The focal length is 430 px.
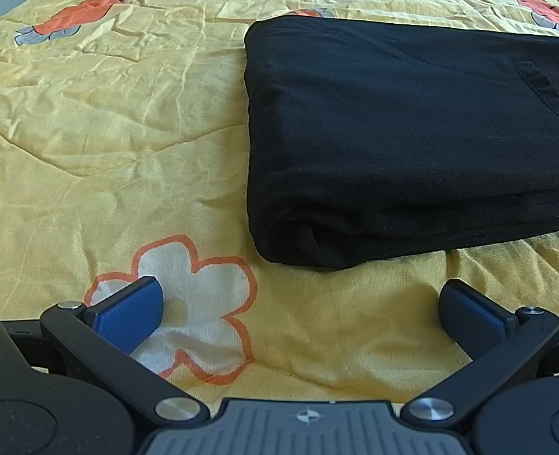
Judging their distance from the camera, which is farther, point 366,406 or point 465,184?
point 465,184

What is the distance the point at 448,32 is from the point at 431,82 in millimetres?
89

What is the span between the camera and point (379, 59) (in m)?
0.233

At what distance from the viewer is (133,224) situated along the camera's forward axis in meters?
0.173

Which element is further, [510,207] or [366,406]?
[510,207]

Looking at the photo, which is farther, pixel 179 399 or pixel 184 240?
pixel 184 240

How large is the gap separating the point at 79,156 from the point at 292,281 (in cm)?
14.0

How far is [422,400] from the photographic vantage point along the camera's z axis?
0.064m

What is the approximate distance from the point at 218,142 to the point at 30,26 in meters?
0.355

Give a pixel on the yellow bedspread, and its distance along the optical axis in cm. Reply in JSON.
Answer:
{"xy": [80, 118], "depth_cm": 23.8}

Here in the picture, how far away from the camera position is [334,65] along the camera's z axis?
22.1 cm

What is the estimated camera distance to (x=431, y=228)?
0.147 m

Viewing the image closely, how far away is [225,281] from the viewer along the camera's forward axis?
151 millimetres

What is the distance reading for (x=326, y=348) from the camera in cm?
13.2

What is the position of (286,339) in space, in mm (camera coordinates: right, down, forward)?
(2, 36, 134)

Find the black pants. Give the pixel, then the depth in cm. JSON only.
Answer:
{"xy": [456, 135], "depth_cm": 17.0}

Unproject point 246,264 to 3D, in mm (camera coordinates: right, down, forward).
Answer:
(-12, 13, 156)

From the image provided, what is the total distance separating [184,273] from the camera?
155 mm

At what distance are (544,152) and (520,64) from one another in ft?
0.369
